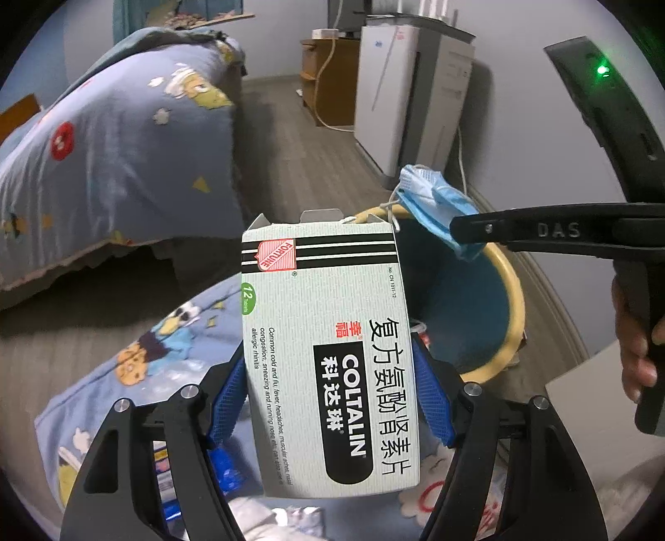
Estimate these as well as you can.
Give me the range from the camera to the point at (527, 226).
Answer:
8 cm
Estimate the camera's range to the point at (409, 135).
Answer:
67 cm
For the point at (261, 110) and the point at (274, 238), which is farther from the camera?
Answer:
the point at (261, 110)
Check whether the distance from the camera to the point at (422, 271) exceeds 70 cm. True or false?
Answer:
false
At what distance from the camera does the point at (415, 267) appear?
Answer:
42 cm
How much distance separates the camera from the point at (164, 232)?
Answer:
39 cm
